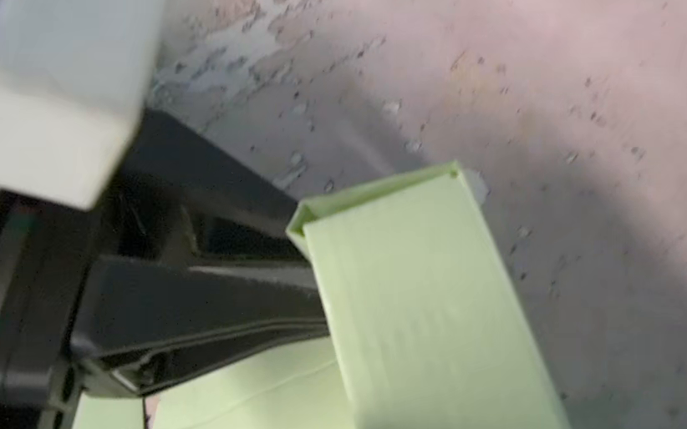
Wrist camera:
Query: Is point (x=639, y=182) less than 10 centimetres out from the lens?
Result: no
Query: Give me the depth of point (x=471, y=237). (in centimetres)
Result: The depth is 12.7 centimetres.
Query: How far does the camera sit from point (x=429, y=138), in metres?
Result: It's 0.253 metres away.
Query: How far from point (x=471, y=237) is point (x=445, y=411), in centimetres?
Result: Roughly 3.5 centimetres.
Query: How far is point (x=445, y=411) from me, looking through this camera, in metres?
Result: Approximately 0.113 metres.
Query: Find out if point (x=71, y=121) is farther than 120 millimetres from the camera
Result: no
